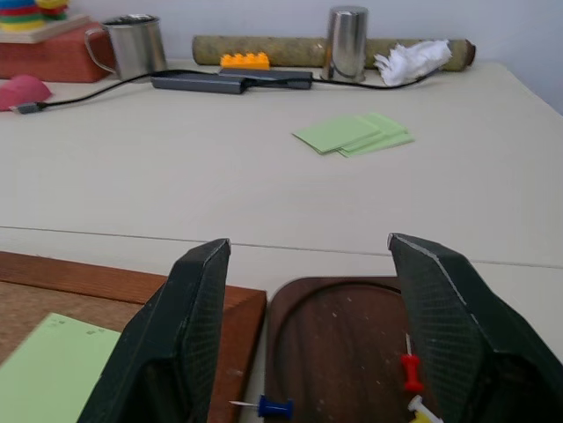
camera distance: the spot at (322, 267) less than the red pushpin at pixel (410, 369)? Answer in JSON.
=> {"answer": false}
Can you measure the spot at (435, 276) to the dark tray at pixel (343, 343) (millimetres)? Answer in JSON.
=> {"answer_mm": 92}
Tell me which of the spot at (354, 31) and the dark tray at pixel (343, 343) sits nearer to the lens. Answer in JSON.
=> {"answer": "dark tray at pixel (343, 343)"}
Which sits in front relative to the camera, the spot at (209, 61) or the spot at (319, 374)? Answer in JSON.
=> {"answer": "spot at (319, 374)"}
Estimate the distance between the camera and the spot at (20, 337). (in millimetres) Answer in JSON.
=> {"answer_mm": 160}
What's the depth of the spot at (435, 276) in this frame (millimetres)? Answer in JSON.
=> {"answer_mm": 75}
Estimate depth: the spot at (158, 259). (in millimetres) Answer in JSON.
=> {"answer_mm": 213}
